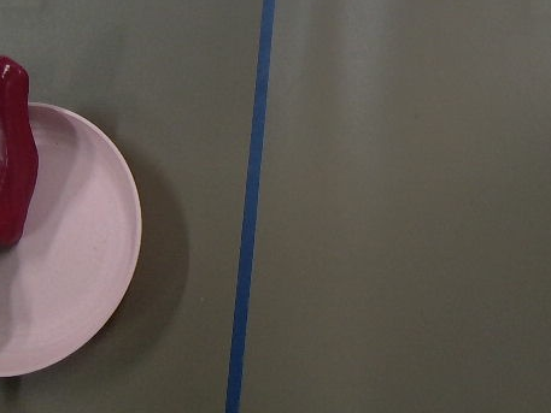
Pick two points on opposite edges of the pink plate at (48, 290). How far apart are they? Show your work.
True span: about 18.0 cm
Edge pixels: (17, 375), (101, 133)
Span in pixels = sqrt((101 - 17)^2 + (375 - 133)^2) = 256 px
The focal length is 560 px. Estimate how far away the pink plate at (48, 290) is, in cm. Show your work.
Depth = focal length * true span / span in pixels = 560 * 18.0 / 256 = 39.4 cm
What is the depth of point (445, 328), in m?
0.392
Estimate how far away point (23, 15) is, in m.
0.466
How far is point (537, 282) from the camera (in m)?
0.392
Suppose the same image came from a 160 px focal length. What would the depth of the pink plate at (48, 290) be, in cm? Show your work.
Depth = focal length * true span / span in pixels = 160 * 18.0 / 256 = 11.2 cm
